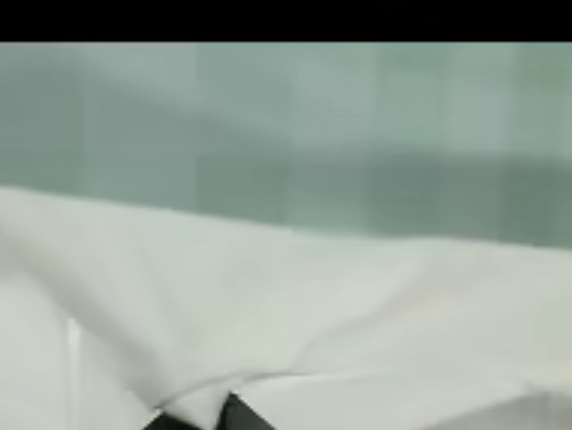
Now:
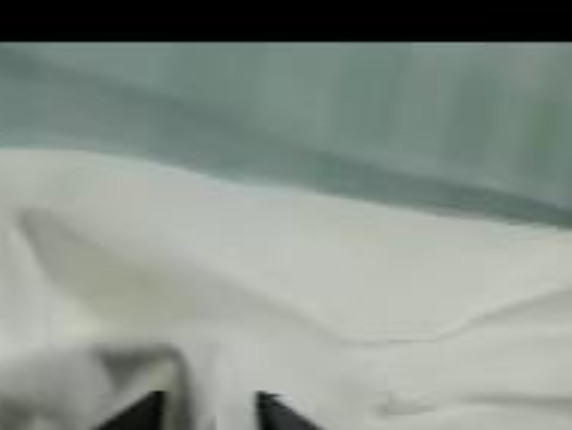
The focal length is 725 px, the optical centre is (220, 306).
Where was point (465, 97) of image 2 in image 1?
[508, 212]
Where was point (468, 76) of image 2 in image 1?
[505, 193]
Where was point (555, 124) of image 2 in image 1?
out of view
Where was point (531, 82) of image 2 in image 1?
out of view
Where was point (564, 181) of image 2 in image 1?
out of view
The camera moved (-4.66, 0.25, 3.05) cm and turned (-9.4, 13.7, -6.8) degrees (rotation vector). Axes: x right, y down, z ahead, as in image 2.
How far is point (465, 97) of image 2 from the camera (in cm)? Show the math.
Same point in image 1: (508, 212)
Lens distortion: small
Corrected for the turn = (508, 212) rotated by (9.4, -13.7, 6.8) degrees = (343, 121)
Shift in x = 343 − 465 = -122 px
Pixels from centre = 343 − 220 = 123 px
Depth = (focal length × move right − pixels from centre × move ahead) / shift = (725 × (-4.66) − 123 × 3.05) / (-122) = (-3378.5 − 375.15) / (-122) = -3753.65 / (-122) = 30.8 cm
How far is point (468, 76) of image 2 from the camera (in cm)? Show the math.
Same point in image 1: (505, 193)
Lens distortion: small
Corrected for the turn = (505, 193) rotated by (9.4, -13.7, 6.8) degrees = (343, 102)
Shift in x = 343 − 468 = -125 px
Pixels from centre = 343 − 220 = 123 px
Depth = (focal length × move right − pixels from centre × move ahead) / shift = (725 × (-4.66) − 123 × 3.05) / (-125) = (-3378.5 − 375.15) / (-125) = -3753.65 / (-125) = 30.0 cm
